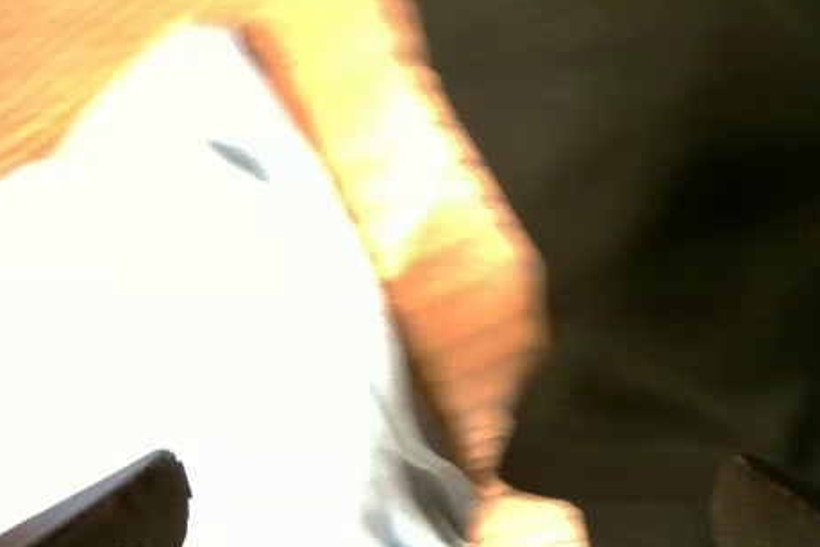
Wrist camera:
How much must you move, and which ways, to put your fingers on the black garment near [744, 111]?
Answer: Right 61 mm, up 51 mm and forward 53 mm.
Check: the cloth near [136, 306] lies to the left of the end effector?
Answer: Yes.
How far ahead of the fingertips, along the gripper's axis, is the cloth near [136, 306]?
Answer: 85 mm.
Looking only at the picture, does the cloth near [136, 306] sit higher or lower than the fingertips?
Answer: Higher.
